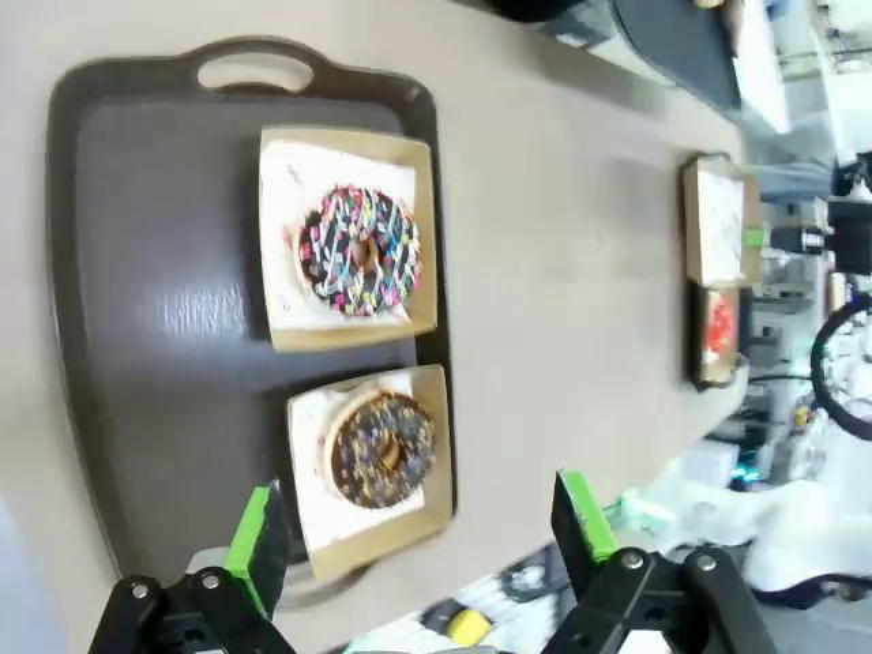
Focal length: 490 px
Operator: To shove the black tray at (x=180, y=387) toward the middle of the image, which side of it do you press on, left or right?
Robot: Left
Operator: In photo terms, if a rope tied to the black tray at (x=180, y=387) is pulled rightwards, does the black tray at (x=180, y=387) move toward the centre or away from the centre?
Robot: Toward the centre
